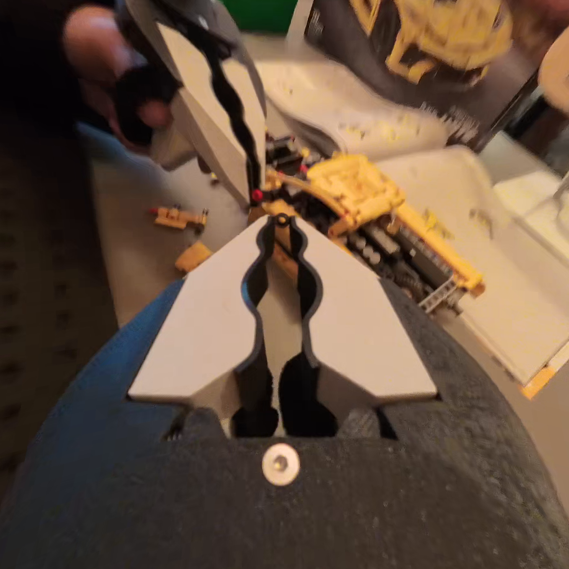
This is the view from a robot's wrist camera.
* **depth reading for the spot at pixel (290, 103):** 0.397 metres
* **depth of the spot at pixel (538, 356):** 0.272 metres
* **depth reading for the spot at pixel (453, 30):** 0.374 metres
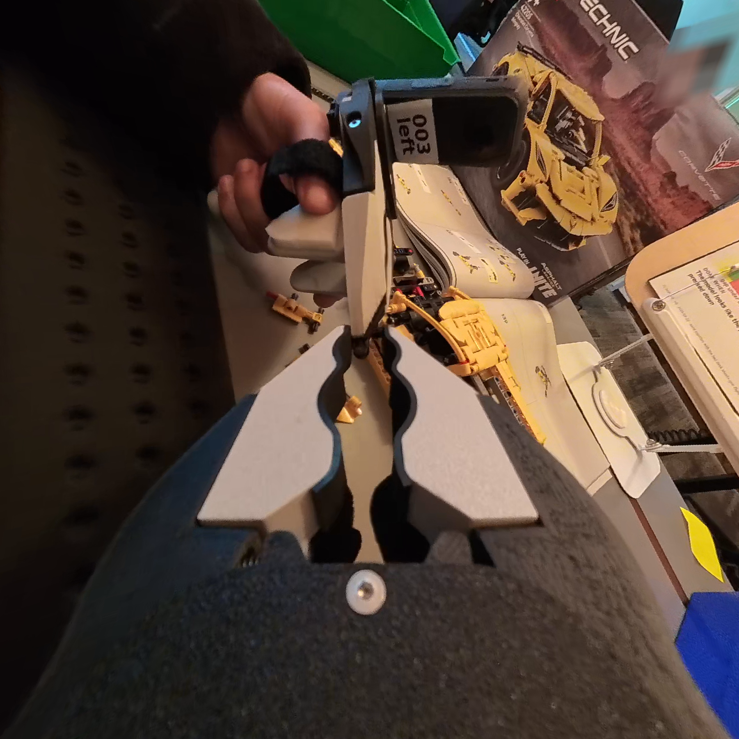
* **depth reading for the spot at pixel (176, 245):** 0.211 metres
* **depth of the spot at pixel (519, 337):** 0.404 metres
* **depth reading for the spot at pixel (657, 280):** 0.383 metres
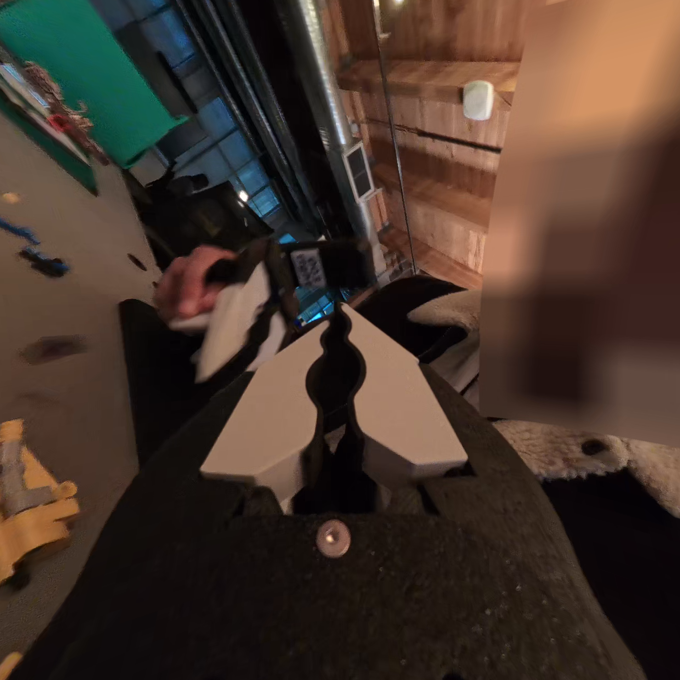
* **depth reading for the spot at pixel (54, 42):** 0.813 metres
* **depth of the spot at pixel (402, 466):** 0.066 metres
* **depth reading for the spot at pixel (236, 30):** 3.990 metres
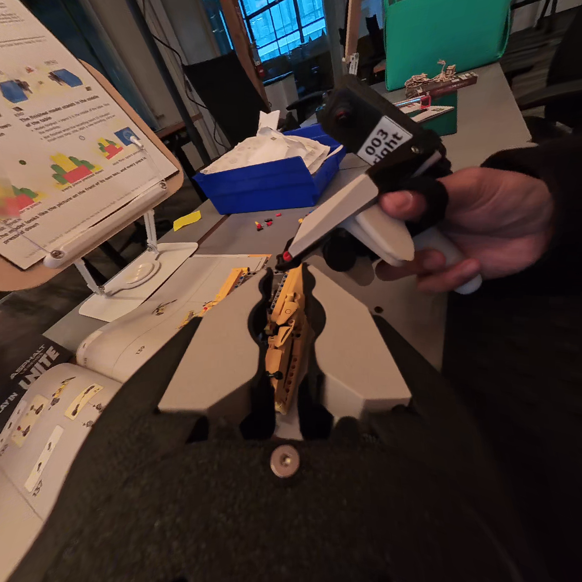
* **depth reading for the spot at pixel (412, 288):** 0.278 metres
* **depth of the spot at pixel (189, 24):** 4.078 metres
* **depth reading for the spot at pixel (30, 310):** 2.238 metres
